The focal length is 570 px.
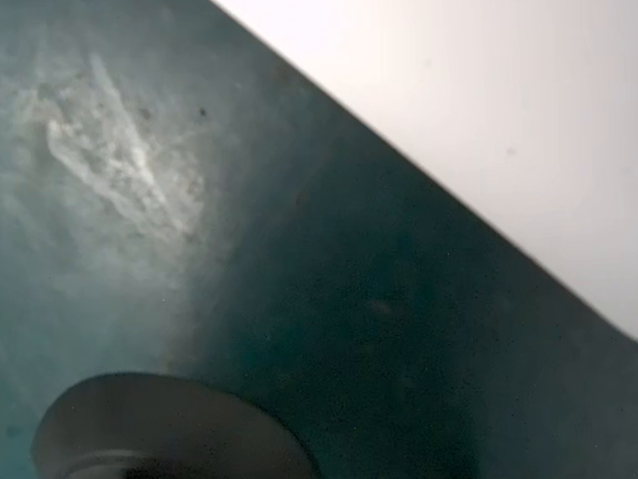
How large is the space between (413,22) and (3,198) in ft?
0.221

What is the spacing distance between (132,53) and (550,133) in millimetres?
57

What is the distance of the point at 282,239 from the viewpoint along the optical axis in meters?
0.087

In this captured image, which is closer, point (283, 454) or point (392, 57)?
point (392, 57)

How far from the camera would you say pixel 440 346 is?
92 millimetres

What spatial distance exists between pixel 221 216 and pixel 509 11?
0.156ft

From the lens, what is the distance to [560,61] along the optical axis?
0.070 meters

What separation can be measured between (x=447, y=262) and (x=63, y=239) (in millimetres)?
61

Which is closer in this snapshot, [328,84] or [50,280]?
[328,84]

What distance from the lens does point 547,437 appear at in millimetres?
96

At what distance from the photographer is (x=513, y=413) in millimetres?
95

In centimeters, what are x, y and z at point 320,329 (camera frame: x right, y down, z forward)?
(0.0, 1.3, 9.2)

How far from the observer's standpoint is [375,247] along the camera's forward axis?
3.42 inches

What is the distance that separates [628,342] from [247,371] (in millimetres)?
59

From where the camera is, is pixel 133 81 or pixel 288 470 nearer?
pixel 133 81

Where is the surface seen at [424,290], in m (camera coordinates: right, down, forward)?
(0.016, 0.007, 0.089)

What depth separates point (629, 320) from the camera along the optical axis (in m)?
0.081

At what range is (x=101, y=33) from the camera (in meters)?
0.077

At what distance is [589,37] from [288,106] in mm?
38

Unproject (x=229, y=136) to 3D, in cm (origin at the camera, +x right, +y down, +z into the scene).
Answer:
(-1.3, -1.4, 8.2)

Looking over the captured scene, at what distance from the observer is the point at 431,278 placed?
88 mm
